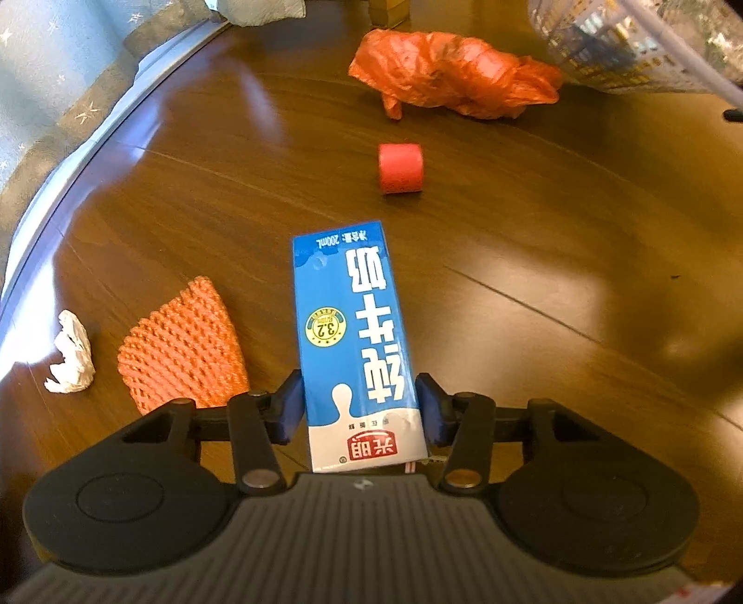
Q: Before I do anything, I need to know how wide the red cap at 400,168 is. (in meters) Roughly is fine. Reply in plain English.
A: The width of the red cap at 400,168 is 0.03 meters.
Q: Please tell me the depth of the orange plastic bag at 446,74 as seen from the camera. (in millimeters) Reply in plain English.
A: The orange plastic bag at 446,74 appears at a camera distance of 206 millimeters.
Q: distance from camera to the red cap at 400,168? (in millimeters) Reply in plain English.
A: The red cap at 400,168 sits 202 millimeters from the camera.
